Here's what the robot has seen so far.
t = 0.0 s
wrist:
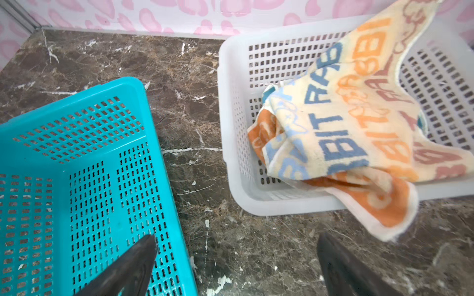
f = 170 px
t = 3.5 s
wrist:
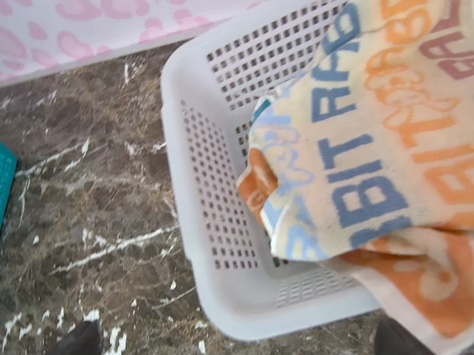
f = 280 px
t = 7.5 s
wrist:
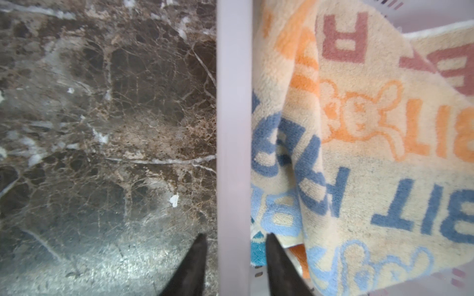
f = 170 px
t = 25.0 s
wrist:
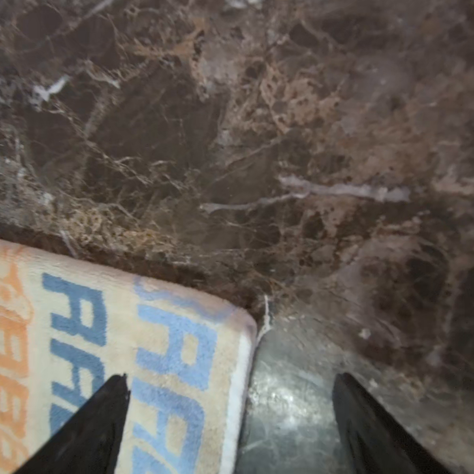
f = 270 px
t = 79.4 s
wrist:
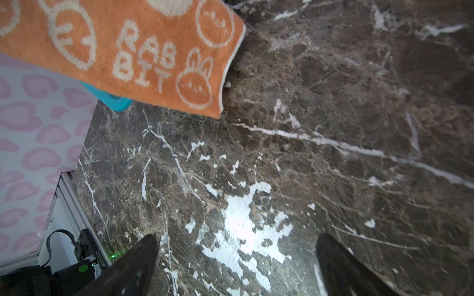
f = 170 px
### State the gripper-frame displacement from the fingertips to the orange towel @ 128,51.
left by 10.2 cm, up by 9.4 cm and forward by 12.2 cm

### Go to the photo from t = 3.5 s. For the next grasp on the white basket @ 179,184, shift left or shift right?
left

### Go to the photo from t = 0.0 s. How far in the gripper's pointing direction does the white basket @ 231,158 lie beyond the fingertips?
approx. 11.4 cm

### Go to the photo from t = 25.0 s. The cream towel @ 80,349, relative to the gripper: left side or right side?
left

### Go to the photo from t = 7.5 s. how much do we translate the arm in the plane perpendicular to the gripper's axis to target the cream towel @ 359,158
right by 10.0 cm and up by 2.1 cm

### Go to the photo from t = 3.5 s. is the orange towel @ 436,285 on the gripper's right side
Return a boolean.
true

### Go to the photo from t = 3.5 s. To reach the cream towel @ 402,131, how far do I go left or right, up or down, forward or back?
right by 13.2 cm, up by 1.7 cm and forward by 14.8 cm

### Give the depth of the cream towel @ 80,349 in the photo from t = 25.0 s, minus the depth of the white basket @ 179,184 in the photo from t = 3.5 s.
-9.8 cm

